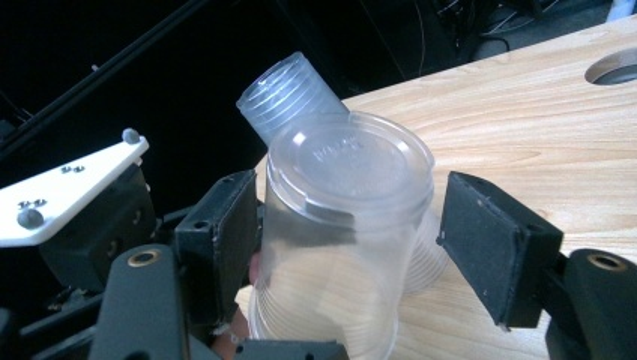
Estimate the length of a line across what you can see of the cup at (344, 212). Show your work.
True size ≈ 8.2 cm
Edges: (326, 339), (359, 113)
Size in pixels = √((359 - 326)² + (339 - 113)²) = 228 px
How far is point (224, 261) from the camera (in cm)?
7.2
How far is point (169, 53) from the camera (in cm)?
108.0
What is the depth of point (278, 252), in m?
0.111
